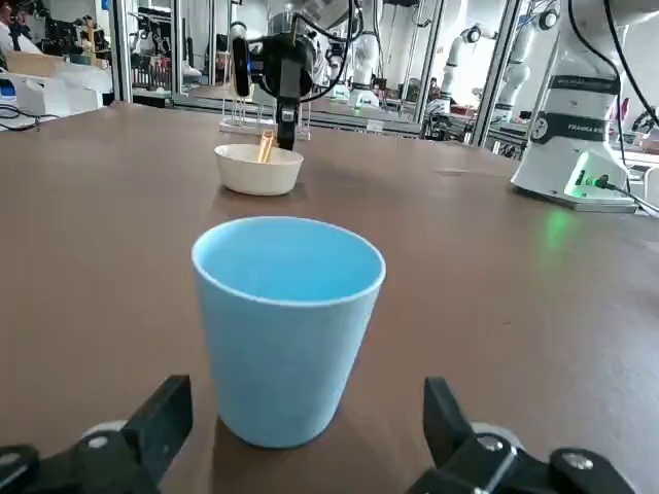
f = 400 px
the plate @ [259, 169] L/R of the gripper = left
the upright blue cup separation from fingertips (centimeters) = 4
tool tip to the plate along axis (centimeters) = 36
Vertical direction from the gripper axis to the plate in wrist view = up
